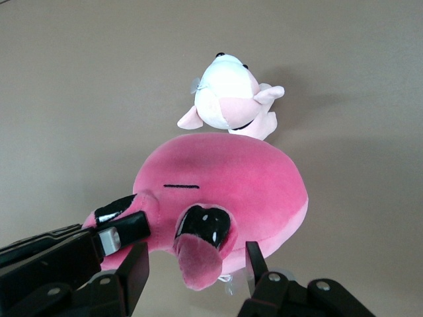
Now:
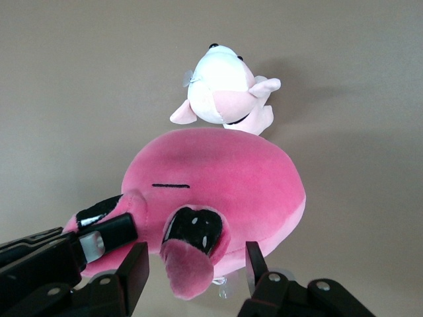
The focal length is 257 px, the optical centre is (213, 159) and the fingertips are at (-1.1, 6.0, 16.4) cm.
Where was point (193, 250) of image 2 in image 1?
[204, 244]
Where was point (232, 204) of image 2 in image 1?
[239, 204]
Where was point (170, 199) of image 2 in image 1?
[181, 198]
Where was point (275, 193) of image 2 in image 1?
[279, 194]
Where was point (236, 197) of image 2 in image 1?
[243, 198]
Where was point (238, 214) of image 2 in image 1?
[244, 213]
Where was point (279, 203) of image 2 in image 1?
[283, 204]
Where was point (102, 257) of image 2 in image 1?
[119, 251]
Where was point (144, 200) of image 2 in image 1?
[156, 199]
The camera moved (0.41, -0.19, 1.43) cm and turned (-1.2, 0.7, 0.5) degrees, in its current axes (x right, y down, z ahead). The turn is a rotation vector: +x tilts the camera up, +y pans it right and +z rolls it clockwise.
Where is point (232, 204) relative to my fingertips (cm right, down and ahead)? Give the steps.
In image 1: (239, 204)
Lens distortion: small
Without the rotation = (239, 204) rotated by (1.2, -0.7, -0.5) degrees = (236, 198)
Shift in y = 198 - 204 = -6 px, too small to triangulate
Depth ≈ 19.5 cm
Right of the camera = (x - centre x) * depth / focal length = (232 - 213) * 19.5 / 257 = 1.4 cm
Down from the camera = (y - centre y) * depth / focal length = (204 - 159) * 19.5 / 257 = 3.4 cm
From the fingertips = (right, down, depth) - fingertips = (1.4, 3.4, 19.5) - (-1.1, 6.0, 16.4) = (2.5, -2.6, 3.1) cm
Between the fingers? no
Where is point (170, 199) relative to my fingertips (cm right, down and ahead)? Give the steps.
In image 1: (181, 198)
Lens distortion: small
Without the rotation = (181, 198) rotated by (1.2, -0.7, -0.5) degrees = (178, 193)
Shift in x = 178 - 170 = 8 px, too small to triangulate
Depth ≈ 18.8 cm
Right of the camera = (x - centre x) * depth / focal length = (170 - 213) * 18.8 / 257 = -3.1 cm
Down from the camera = (y - centre y) * depth / focal length = (199 - 159) * 18.8 / 257 = 2.9 cm
From the fingertips = (right, down, depth) - fingertips = (-3.1, 2.9, 18.8) - (-1.1, 6.0, 16.4) = (-2.0, -3.1, 2.4) cm
Between the fingers? no
